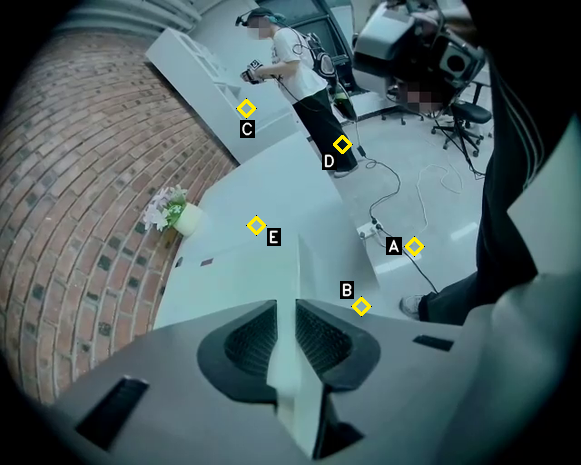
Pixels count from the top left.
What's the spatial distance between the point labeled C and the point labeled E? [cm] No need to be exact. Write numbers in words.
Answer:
One hundred twenty-one centimetres
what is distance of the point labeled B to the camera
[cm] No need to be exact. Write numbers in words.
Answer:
Thirteen centimetres
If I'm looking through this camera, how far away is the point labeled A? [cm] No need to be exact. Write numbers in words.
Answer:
Sixty-nine centimetres
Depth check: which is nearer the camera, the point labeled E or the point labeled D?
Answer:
The point labeled E
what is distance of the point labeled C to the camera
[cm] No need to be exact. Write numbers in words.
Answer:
Eighty-nine centimetres
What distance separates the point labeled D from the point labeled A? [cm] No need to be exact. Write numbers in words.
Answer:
One hundred two centimetres
